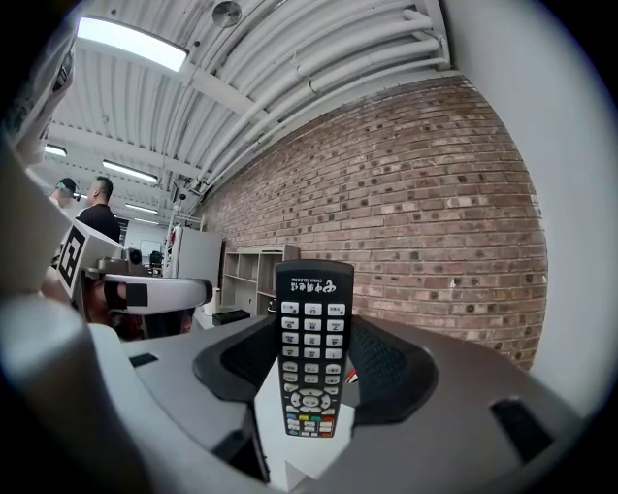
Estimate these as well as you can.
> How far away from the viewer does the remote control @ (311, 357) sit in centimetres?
9.0 cm.
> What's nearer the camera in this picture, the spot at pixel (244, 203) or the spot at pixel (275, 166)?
The spot at pixel (275, 166).
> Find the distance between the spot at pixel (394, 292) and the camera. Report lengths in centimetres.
62.1 cm.
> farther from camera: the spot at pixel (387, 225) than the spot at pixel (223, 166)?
No.
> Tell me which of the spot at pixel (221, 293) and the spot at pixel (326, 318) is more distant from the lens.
The spot at pixel (221, 293).
